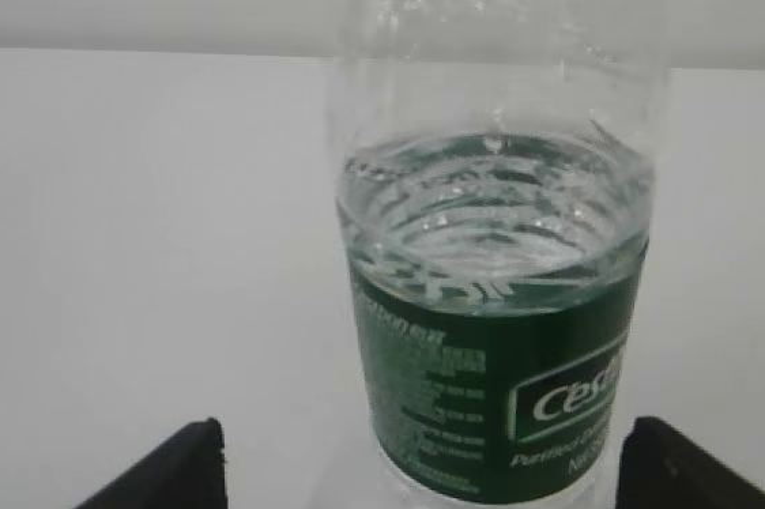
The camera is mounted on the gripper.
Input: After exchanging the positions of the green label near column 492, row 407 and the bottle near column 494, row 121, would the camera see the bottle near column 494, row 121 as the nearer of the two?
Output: yes
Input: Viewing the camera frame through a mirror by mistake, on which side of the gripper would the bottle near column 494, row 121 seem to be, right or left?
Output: left
